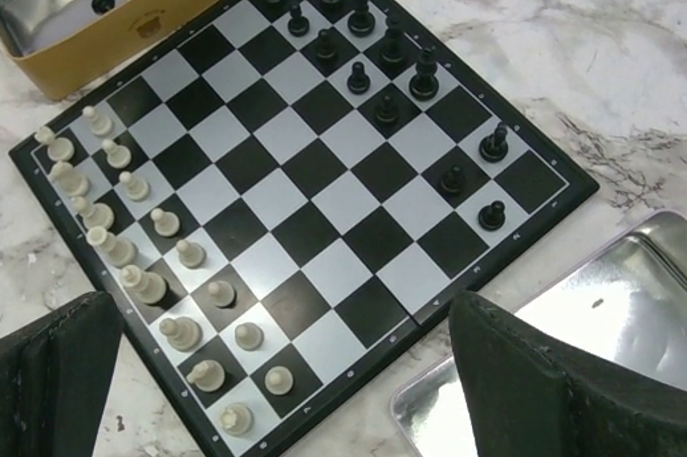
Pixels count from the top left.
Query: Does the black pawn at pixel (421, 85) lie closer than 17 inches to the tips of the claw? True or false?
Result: True.
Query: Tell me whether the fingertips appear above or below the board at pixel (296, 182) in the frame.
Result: Below.
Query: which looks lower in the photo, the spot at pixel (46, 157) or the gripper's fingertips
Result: The gripper's fingertips.
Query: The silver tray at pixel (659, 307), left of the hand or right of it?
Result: right
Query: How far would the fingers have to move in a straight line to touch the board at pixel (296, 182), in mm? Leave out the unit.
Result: 229
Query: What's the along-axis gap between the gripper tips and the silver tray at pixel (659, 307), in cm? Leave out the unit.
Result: 9.8
